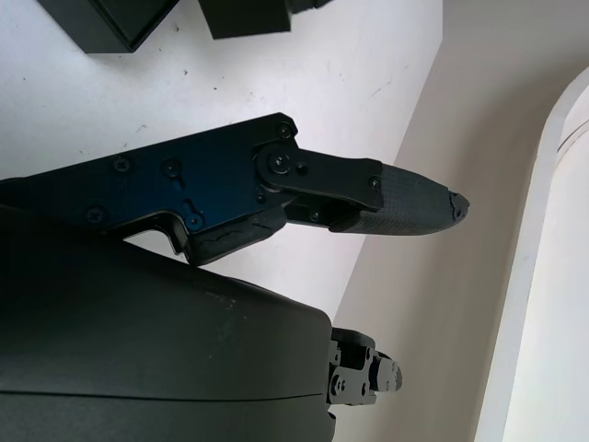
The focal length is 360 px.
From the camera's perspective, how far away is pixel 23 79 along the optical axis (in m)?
0.164

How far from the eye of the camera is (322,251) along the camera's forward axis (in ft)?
1.841

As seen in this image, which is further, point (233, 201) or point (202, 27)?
point (202, 27)

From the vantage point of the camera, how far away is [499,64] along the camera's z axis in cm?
96.2

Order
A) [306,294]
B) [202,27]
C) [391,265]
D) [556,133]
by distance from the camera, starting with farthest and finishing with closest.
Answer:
[391,265], [556,133], [306,294], [202,27]

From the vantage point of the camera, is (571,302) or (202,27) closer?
(202,27)

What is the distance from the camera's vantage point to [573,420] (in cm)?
67.3

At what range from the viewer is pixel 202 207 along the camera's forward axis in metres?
0.078

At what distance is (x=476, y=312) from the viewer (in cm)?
81.6

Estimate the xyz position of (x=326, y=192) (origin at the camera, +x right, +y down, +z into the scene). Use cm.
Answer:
(0.6, -0.7, 8.9)

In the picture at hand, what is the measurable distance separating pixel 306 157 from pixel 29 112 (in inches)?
6.19

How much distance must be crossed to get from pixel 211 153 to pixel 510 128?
3.336 feet

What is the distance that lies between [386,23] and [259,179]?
0.598 meters

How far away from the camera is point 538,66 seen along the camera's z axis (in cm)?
92.2

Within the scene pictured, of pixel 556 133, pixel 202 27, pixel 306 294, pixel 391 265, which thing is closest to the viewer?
pixel 202 27

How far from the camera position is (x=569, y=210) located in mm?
789

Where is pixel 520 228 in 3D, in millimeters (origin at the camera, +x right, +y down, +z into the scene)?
(415, 13, 684)

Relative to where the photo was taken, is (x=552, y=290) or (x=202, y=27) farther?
(x=552, y=290)

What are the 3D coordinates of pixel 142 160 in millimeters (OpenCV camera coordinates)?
(-33, -13, 74)

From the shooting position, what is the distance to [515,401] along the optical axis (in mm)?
714

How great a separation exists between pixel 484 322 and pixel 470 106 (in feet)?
1.834

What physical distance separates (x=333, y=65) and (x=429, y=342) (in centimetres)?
65.6

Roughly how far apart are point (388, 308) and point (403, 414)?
23.5 cm
